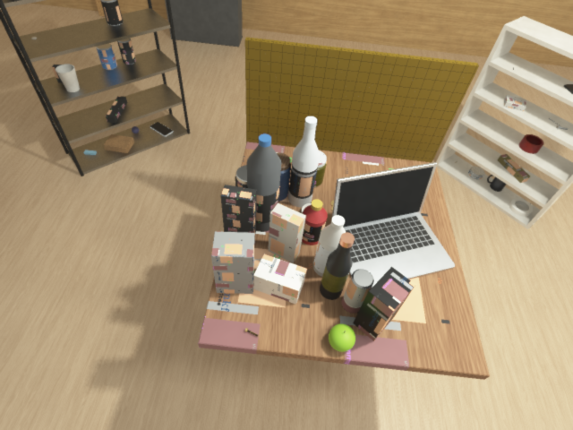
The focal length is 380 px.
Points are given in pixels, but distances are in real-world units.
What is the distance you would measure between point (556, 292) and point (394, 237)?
1214 mm

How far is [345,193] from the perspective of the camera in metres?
1.03

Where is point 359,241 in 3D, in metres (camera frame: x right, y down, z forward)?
(0.212, 0.077, 1.094)

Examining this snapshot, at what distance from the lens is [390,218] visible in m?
1.15

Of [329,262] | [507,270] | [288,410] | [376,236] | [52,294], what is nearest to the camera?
[329,262]

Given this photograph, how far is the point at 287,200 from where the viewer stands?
1196 mm

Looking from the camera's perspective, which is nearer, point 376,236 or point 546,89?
point 376,236

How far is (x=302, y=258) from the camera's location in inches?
41.62

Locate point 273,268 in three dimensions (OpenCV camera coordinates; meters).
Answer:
(-0.033, 0.134, 0.947)

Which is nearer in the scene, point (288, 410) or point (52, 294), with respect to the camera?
point (288, 410)

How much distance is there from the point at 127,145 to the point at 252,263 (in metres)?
1.62

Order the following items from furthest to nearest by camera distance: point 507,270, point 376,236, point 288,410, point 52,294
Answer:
1. point 507,270
2. point 52,294
3. point 288,410
4. point 376,236

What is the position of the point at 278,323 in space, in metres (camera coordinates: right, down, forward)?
(-0.019, 0.268, 0.928)

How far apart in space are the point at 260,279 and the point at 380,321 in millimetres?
299

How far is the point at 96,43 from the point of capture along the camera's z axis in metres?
1.68

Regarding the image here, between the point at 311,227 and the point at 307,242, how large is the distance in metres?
0.07

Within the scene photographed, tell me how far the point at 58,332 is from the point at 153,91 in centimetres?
139.5

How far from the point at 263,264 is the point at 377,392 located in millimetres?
841

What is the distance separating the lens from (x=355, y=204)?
3.507ft

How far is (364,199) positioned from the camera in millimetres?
1066

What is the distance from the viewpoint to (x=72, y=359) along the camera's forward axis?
1.44m

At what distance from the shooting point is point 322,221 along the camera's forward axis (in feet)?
3.34
